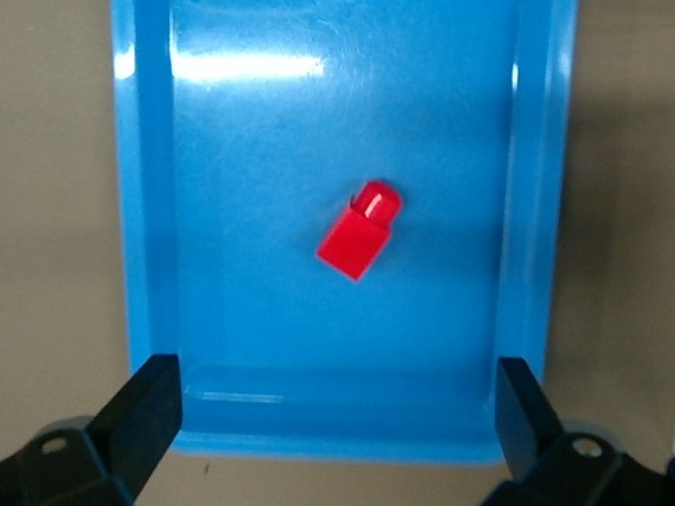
Q1. How far laterally do the gripper fingers have to travel to be aligned with the tray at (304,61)? (Unit: centimeters) Roughly is fine. Tell me briefly.
A1. Probably 3 cm to the left.

Q2. To line the hand up with the small red block, how far left or right, and how far up or down? (Unit: centimeters) Roughly is fine. Tell me briefly.
A2. Correction is 0 cm to the right and 2 cm up.

Q3. In the wrist-mounted camera's picture, how far above or below the tool's aim does the tray appear? (Unit: centimeters) Roughly is fine. Tell me briefly.
A3. A correction of 12 cm up.

Q4. how far forward along the approach axis is the tray relative to the finger tips
(Unit: centimeters) Roughly is fine. Tell me briefly.
A4. Estimated 18 cm.

